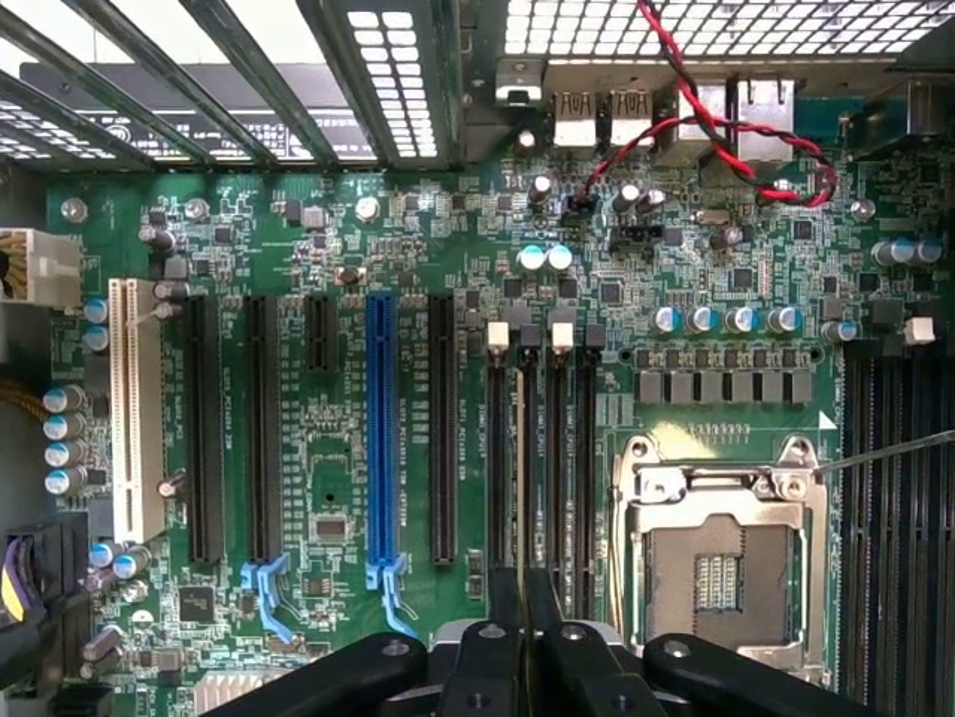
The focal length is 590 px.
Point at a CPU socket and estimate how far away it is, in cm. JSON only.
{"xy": [725, 562], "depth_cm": 20.5}
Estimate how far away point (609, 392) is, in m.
0.20
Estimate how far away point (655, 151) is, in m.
0.20
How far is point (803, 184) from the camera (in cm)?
20.3
